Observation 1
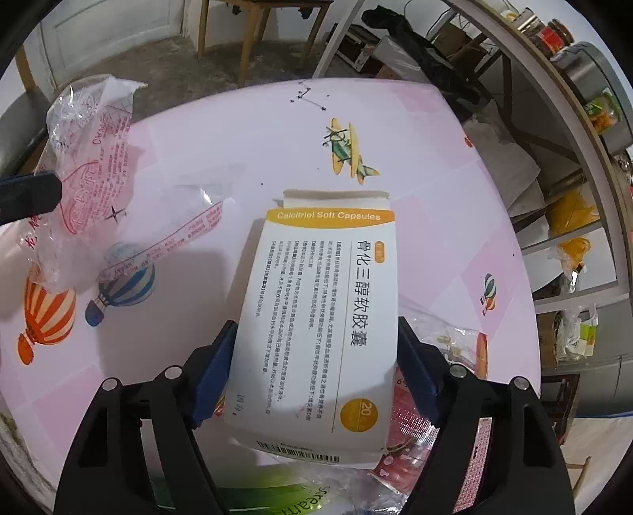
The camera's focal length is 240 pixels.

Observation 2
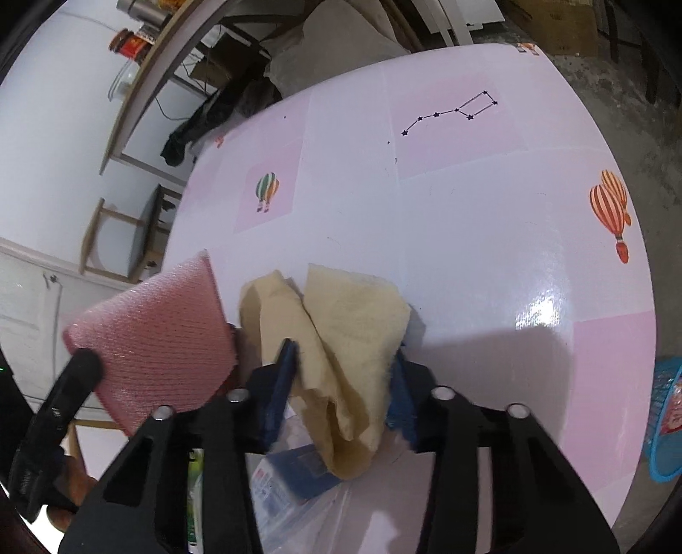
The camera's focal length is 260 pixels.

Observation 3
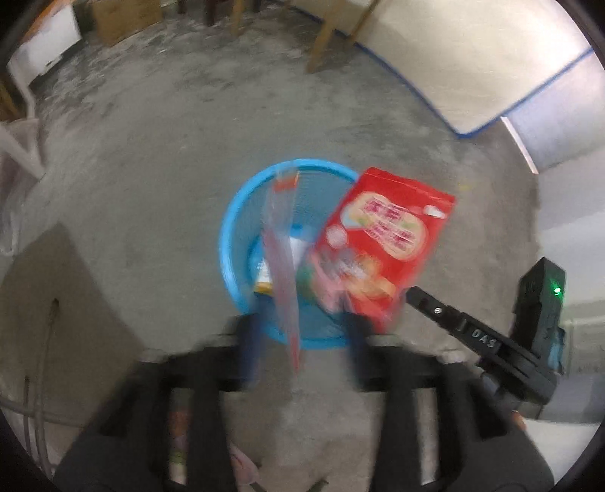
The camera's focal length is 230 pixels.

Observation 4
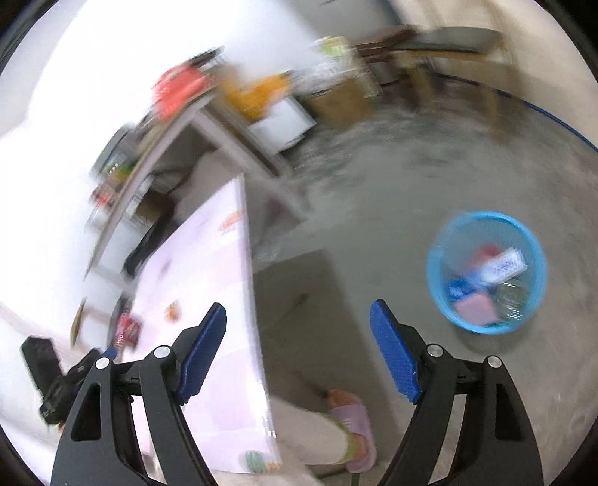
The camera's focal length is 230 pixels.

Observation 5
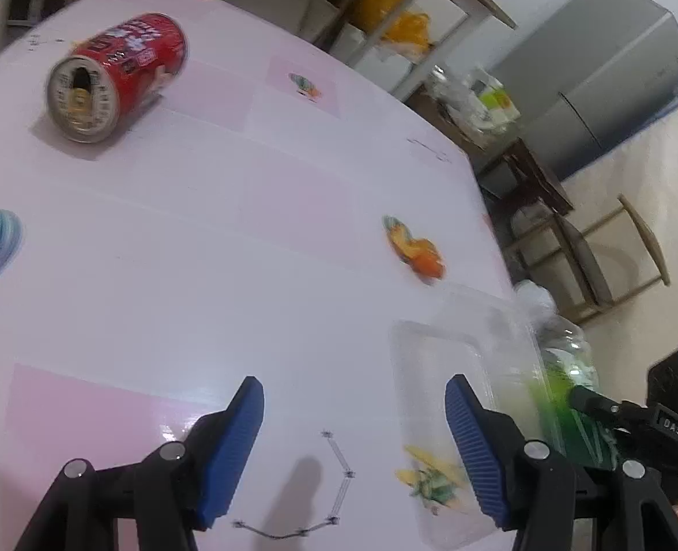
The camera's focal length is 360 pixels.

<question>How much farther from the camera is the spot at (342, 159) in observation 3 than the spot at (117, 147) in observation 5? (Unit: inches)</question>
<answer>15.6</answer>
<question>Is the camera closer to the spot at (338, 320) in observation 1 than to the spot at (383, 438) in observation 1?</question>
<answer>No.</answer>
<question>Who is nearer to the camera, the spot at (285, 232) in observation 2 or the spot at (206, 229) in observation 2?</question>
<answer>spot at (285, 232) in observation 2</answer>
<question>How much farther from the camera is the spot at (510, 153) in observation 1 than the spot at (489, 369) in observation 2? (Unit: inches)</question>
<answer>22.3</answer>
